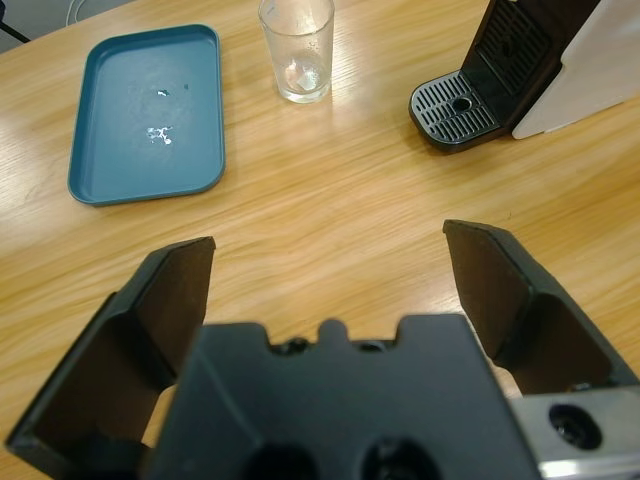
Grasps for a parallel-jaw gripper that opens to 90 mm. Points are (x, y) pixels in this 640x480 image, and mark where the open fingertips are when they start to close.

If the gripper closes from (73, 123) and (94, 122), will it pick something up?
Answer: Yes

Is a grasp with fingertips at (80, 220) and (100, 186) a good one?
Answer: Yes

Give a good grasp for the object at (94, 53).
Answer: [[72, 122], [95, 118]]

